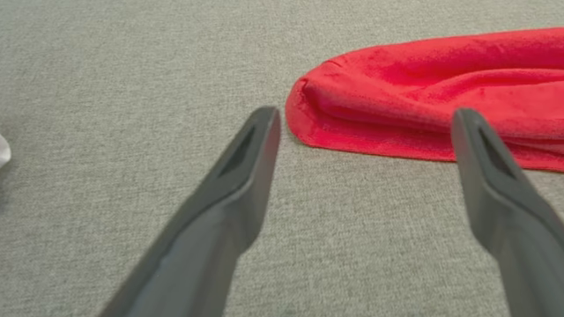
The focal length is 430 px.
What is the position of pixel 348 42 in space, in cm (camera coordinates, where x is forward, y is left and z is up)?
(25.7, -4.0, 7.2)

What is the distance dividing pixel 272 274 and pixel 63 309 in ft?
0.241

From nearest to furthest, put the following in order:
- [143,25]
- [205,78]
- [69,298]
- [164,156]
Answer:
[69,298]
[164,156]
[205,78]
[143,25]

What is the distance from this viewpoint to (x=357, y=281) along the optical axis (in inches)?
6.49

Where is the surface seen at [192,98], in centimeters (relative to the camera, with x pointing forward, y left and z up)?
(23.1, 4.6, 3.2)

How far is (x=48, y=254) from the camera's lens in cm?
18.3

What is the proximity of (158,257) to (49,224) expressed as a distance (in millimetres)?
137

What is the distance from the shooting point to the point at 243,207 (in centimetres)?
8.6

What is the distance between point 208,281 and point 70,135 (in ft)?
0.566

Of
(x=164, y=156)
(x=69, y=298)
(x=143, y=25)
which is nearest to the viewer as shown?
(x=69, y=298)

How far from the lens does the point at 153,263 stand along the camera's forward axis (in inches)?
2.90

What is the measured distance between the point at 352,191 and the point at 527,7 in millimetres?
220

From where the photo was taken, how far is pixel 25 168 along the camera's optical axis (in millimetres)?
210

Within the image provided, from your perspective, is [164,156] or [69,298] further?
[164,156]

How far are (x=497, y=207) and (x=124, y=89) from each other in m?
0.210

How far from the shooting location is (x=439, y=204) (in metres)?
0.180

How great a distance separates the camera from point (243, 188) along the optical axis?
0.280 ft

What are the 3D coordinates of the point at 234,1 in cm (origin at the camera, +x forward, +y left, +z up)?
(30.7, 3.4, 11.4)

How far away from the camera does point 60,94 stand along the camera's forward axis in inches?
9.53

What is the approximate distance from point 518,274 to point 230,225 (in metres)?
0.050

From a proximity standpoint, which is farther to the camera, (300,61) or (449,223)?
(300,61)

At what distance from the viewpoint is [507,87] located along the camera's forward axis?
0.189m
